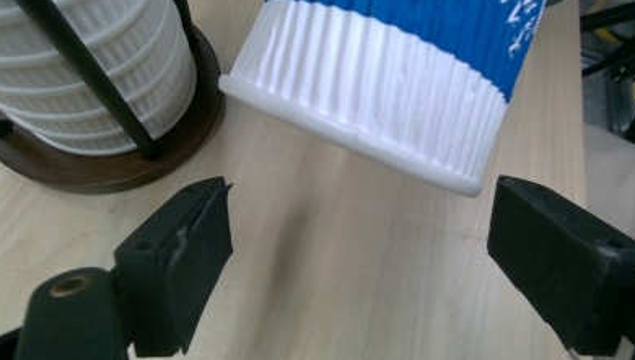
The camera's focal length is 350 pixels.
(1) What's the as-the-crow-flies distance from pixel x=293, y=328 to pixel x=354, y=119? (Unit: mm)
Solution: About 115 mm
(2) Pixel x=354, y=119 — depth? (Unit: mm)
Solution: About 66 mm
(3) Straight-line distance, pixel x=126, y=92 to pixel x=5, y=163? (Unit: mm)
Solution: About 72 mm
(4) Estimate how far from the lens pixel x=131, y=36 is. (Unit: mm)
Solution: About 114 mm
